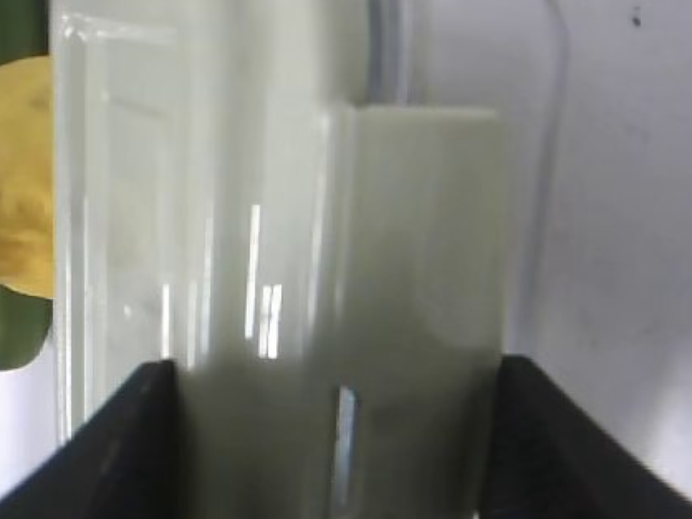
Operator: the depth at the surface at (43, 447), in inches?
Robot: 14 in
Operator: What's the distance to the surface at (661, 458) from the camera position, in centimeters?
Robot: 13 cm
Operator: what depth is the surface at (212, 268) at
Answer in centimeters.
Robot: 10 cm
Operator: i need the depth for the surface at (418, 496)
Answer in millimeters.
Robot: 97 mm
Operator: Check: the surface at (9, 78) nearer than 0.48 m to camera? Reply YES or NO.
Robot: YES
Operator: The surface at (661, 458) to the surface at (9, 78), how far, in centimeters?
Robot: 18 cm
